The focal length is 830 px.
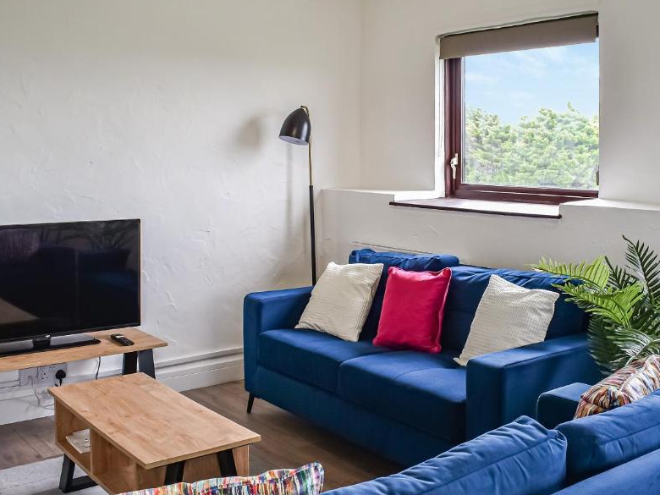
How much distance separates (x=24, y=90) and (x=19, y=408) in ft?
5.49

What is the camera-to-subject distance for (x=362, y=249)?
5.00m

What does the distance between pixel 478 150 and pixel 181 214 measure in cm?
182

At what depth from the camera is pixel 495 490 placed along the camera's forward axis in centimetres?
170

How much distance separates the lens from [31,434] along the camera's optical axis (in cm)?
427

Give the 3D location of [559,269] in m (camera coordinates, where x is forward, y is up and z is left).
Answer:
(3.24, -0.09, -0.90)

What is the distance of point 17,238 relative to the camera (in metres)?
4.14

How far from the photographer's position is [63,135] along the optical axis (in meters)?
4.46

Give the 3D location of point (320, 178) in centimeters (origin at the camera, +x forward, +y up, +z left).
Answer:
(546, 45, 6)

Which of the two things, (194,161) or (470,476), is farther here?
(194,161)

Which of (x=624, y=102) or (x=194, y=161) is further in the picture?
(x=194, y=161)

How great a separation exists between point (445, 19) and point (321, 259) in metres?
1.74

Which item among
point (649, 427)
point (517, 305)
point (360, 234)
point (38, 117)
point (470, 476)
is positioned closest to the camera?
point (470, 476)

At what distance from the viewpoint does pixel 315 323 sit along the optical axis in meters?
4.43

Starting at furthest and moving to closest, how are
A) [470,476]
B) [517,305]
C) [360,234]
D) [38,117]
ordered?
[360,234], [38,117], [517,305], [470,476]

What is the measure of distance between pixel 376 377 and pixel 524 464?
1877mm

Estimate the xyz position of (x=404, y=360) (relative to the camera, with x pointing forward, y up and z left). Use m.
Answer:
(3.81, -0.52, -0.34)

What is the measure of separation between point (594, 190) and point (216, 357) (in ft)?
7.98

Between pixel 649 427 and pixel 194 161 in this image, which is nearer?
pixel 649 427

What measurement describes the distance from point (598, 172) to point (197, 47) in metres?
2.38

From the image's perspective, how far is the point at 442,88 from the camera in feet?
16.7

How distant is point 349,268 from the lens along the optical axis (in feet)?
15.0

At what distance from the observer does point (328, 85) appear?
214 inches
